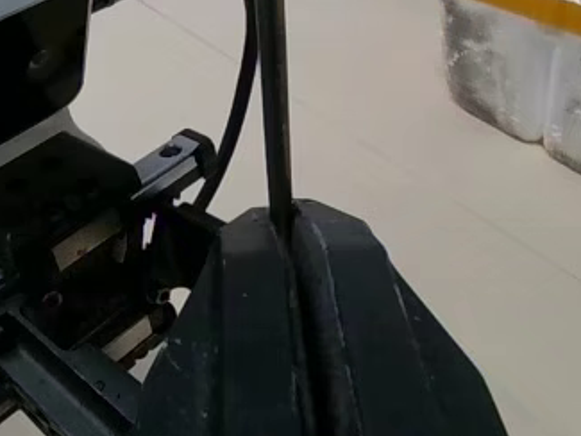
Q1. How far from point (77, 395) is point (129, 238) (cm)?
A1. ~4.8 cm

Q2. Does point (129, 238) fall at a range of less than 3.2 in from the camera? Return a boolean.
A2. false

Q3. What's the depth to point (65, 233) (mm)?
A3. ~153 mm

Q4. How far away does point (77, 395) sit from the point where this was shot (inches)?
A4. ~5.3 in

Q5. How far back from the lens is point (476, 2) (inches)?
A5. ~16.2 in

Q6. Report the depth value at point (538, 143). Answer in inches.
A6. ~17.4 in

